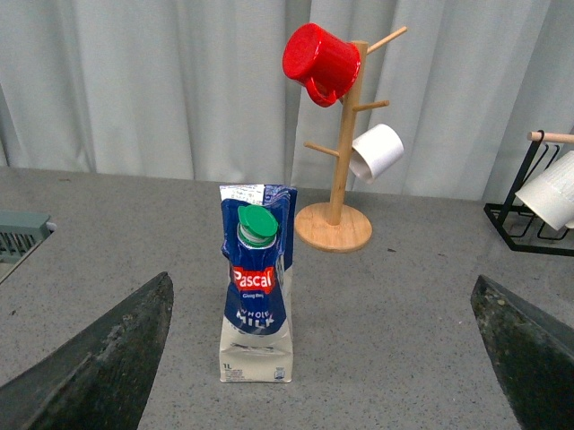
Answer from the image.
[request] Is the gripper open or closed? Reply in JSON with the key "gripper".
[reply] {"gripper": "open"}
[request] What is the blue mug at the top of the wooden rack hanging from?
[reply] The mug at the top of the wooden rack is red, not blue, and it hangs from a wooden peg.
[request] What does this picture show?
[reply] A robot gripper's two dark fingers frame a grey tabletop holding a carton with a green cap, a wooden rack with a red and a white mug, and a black rack at the right, with a pale curtain behind.
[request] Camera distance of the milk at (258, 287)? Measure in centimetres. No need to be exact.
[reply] Seen from the camera, the milk at (258, 287) lies at a depth of 27 cm.
